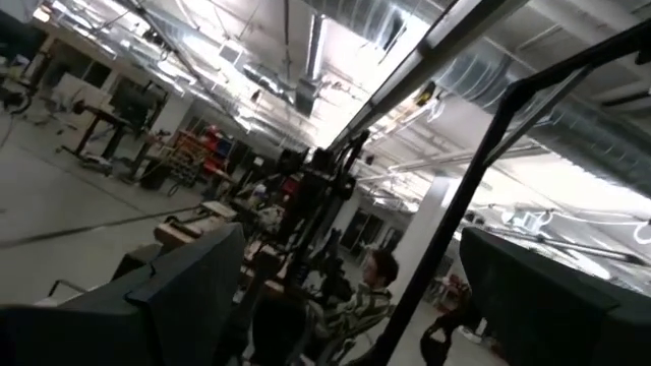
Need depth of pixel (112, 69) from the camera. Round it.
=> Pixel (112, 69) sits about 497 centimetres away.
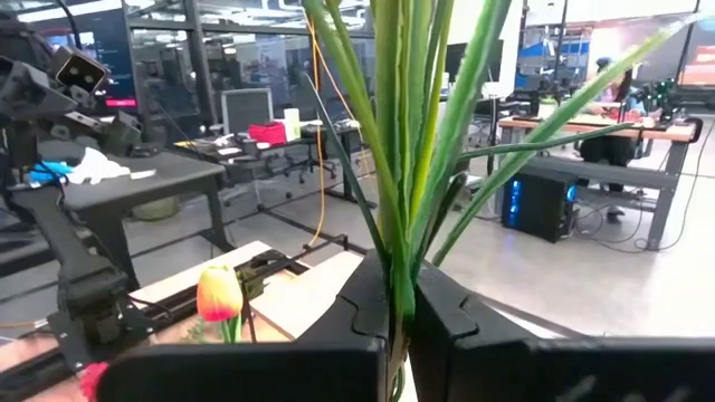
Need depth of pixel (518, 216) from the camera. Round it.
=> Pixel (518, 216) sits about 291 centimetres away.
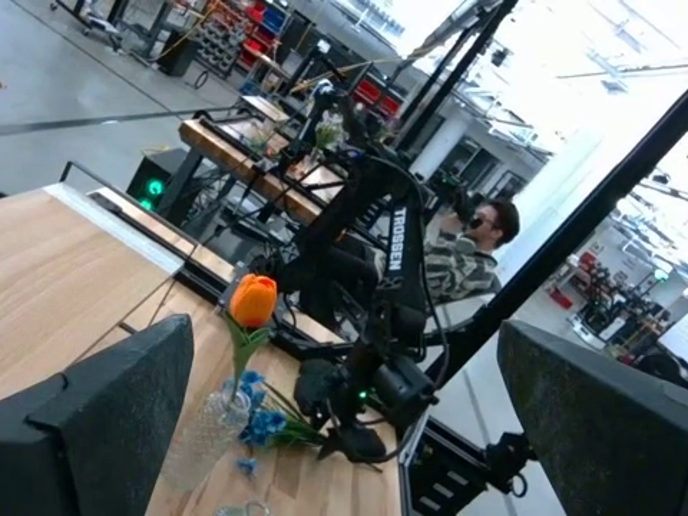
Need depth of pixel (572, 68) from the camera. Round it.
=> Pixel (572, 68) sits about 447 centimetres away.
